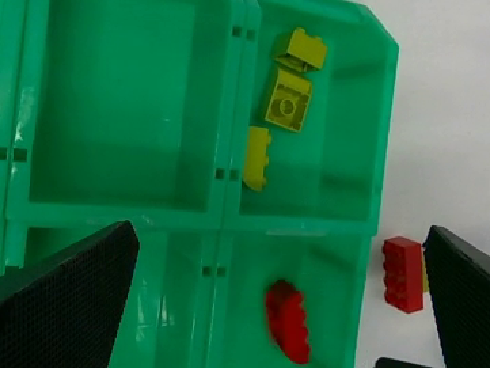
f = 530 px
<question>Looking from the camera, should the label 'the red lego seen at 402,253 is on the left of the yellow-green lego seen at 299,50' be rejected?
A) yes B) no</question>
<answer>A</answer>
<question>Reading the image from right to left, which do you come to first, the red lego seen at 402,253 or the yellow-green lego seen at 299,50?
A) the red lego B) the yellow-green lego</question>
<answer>A</answer>
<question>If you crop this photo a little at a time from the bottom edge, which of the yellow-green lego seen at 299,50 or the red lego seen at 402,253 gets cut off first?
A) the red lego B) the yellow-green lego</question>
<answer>A</answer>
